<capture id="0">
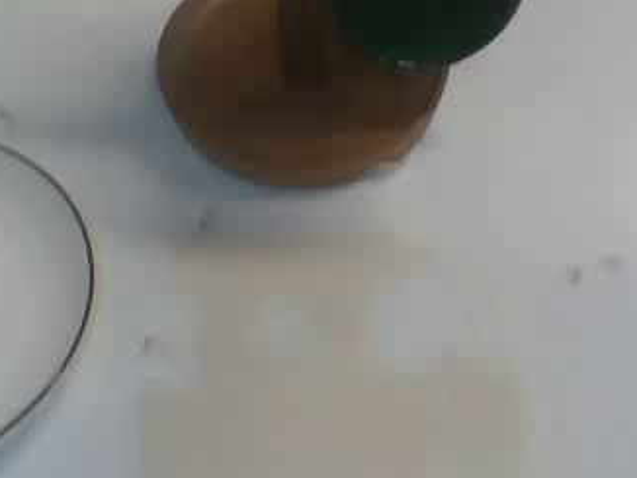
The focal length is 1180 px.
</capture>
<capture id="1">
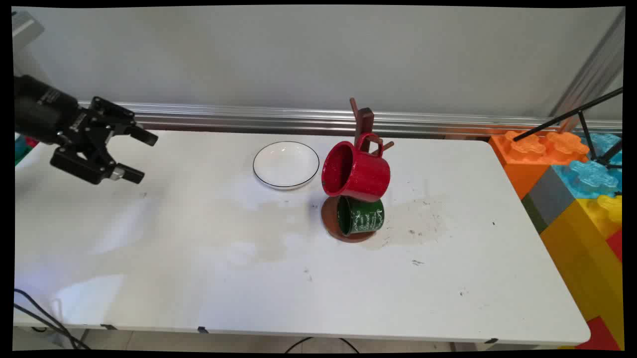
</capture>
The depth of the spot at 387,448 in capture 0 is fifty centimetres.
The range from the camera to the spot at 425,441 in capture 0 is fifty-one centimetres.
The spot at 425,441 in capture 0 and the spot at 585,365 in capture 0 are eight centimetres apart.
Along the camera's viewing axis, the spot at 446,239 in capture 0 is fifty-seven centimetres out.
